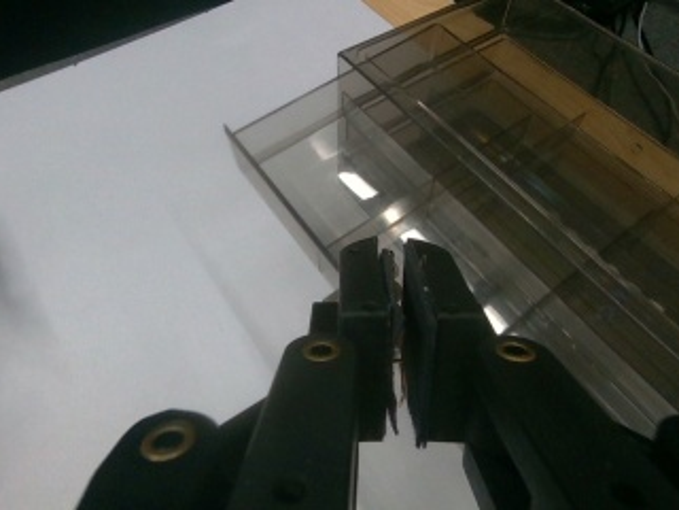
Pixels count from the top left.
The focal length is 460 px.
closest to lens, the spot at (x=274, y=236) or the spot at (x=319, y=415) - the spot at (x=319, y=415)
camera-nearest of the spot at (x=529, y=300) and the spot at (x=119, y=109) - the spot at (x=529, y=300)
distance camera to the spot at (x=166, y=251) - 0.298m
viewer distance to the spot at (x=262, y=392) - 0.253m
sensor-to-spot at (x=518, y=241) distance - 0.194m
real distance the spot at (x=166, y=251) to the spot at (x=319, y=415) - 0.264m
